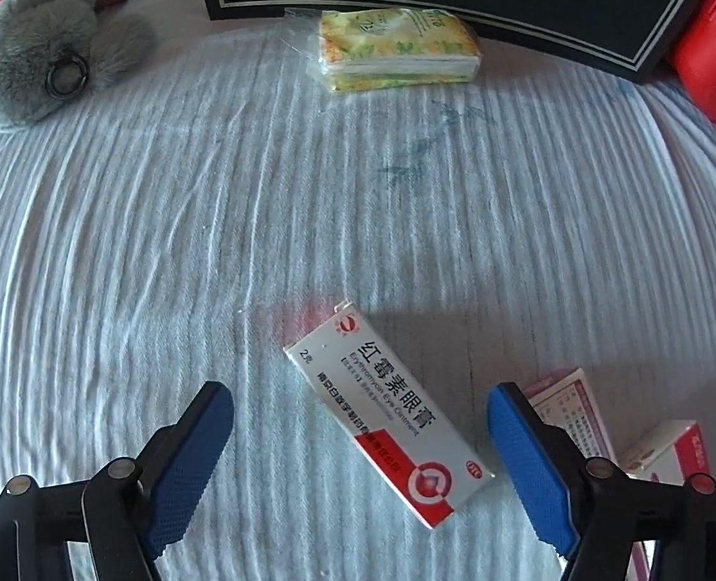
Operator: Where along the depth axis is the striped cloth at pixel [111, 259], counting from the camera? I need it in mm.
Robot: About 145 mm
Operator: Which of the tissue pack at pixel [398, 50] and the eye ointment box at pixel [389, 413] is at the front, depth-wise?
Robot: The eye ointment box
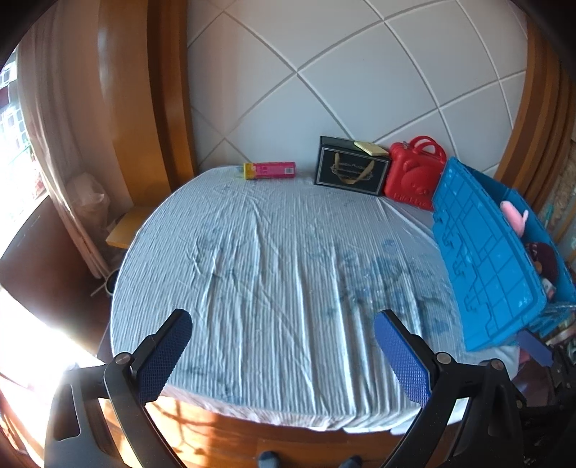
Operator: Where along the depth axis is the desk at pixel [274, 259], counting from the camera? I need it in mm.
Robot: About 617 mm
Operator: Which of pixel [408, 199] and pixel [211, 159] is at the front, depth-wise?
Robot: Pixel [408, 199]
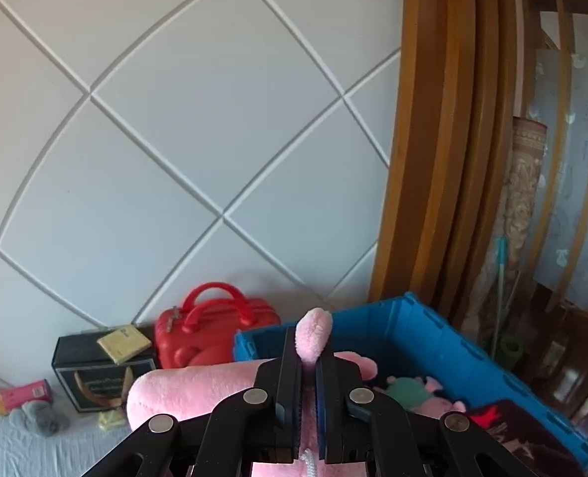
Operator: Where along the depth axis is pixel [505, 337], counting from the camera? I need it in mm.
Robot: About 1220 mm
Operator: Which of the crate at pixel [414, 328] and pixel [249, 415] is at the front, depth-wise?
Robot: Pixel [249, 415]
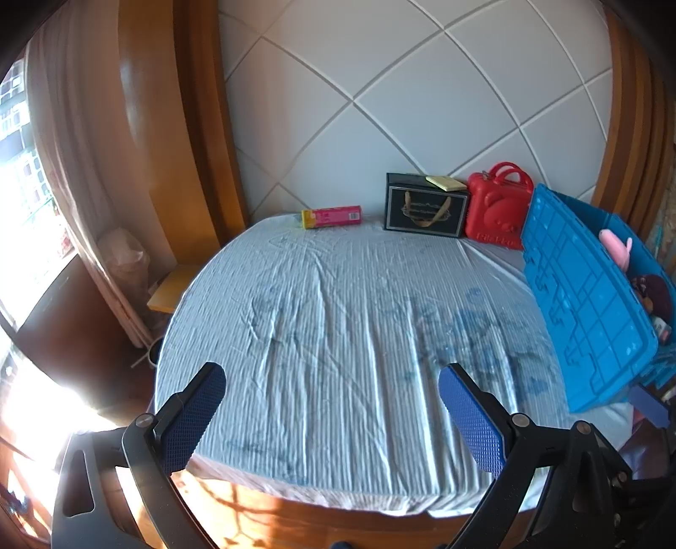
Operator: Where along the depth axis is the yellow notepad at pixel [445, 183], counting from the camera? I need it in mm.
Robot: About 760 mm
Operator: Which of the black gift box at pixel [424, 210] and the striped sheet at pixel [338, 317] is at the front, depth-wise?
Robot: The striped sheet
